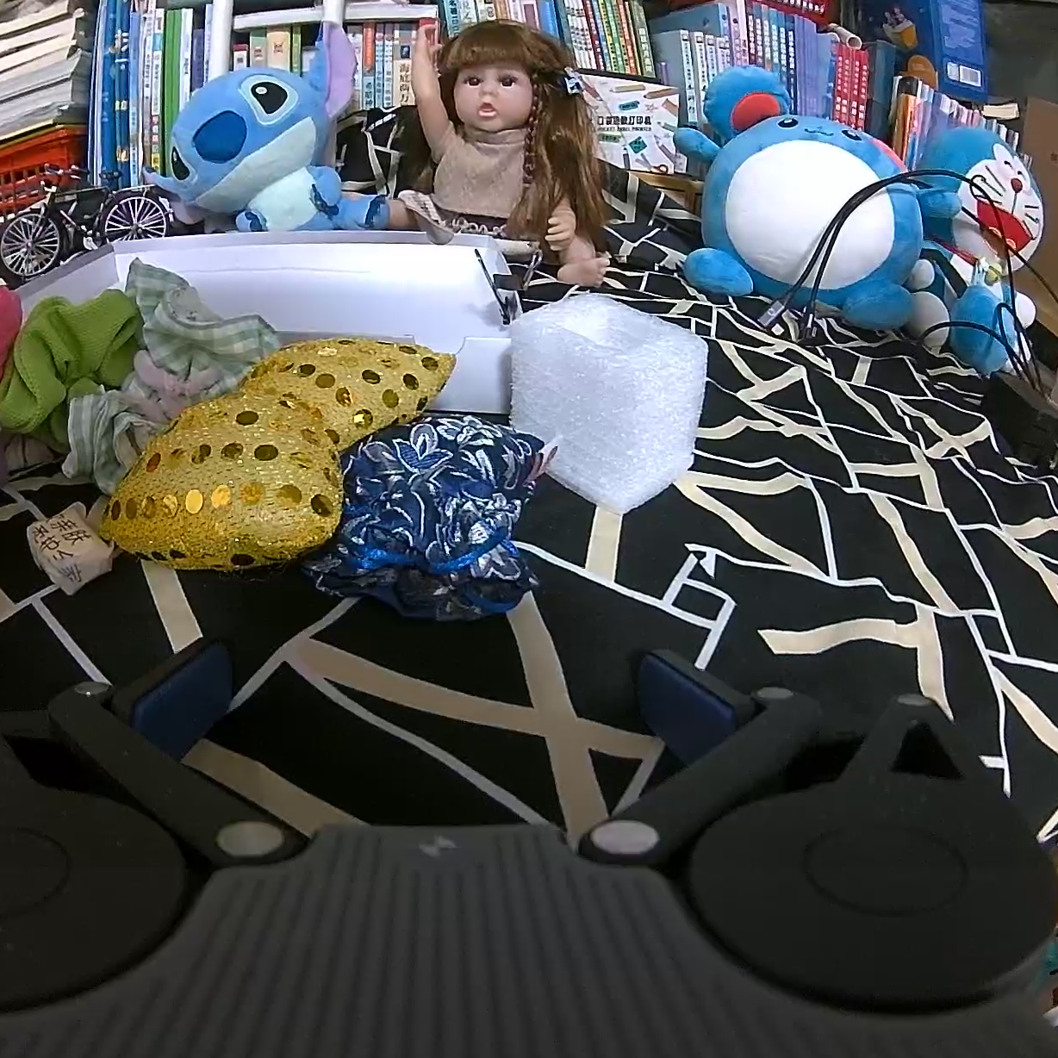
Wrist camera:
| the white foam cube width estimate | 2.8 inches |
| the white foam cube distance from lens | 8.1 inches |
